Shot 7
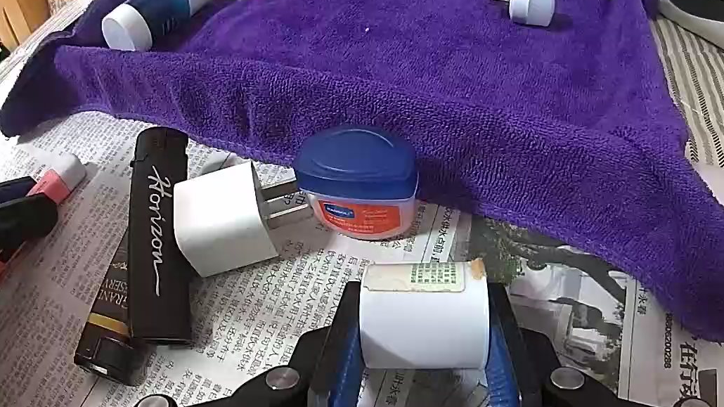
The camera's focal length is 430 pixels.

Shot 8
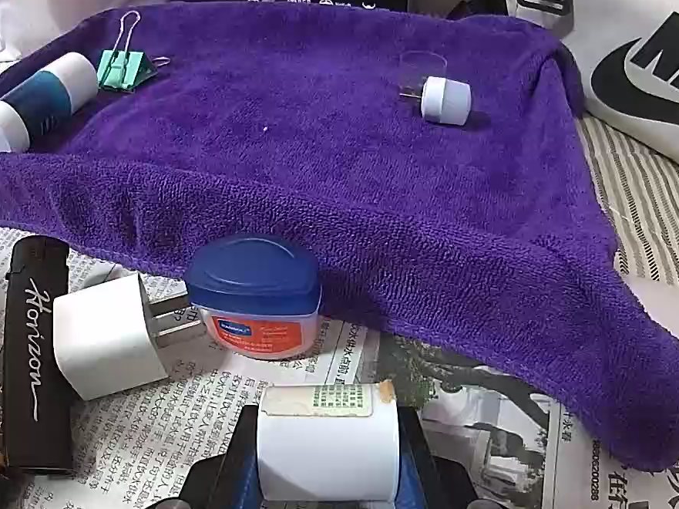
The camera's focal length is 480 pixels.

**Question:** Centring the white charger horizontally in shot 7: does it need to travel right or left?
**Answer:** Right.

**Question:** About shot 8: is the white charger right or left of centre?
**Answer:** Left.

